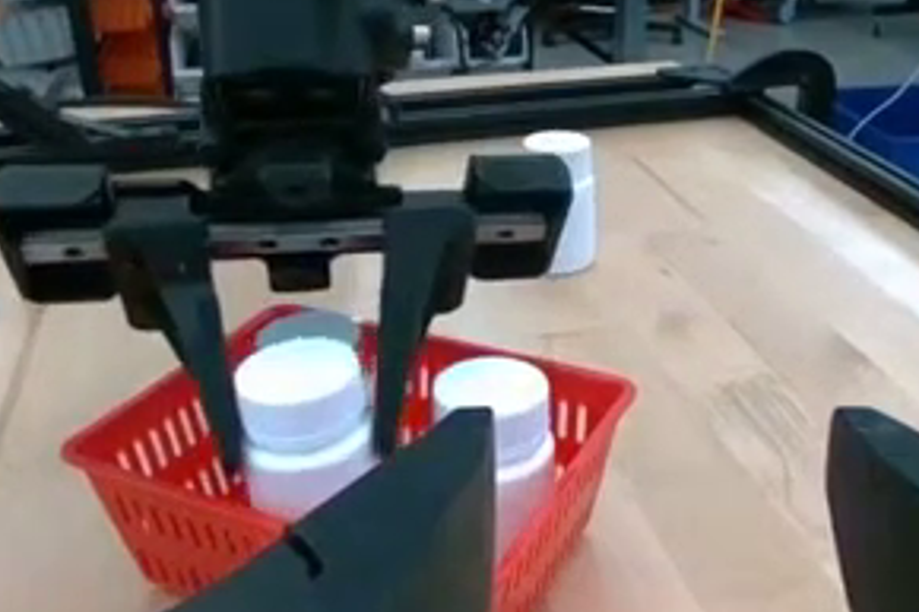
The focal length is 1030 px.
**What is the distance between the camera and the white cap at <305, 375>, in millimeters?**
It's roughly 307 millimeters from the lens.

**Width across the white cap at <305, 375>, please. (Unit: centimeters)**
Just about 3.5 centimeters.

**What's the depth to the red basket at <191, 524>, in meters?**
Close to 0.297 meters.

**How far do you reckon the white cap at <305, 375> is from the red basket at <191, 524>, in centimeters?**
Estimated: 5.4 centimeters.

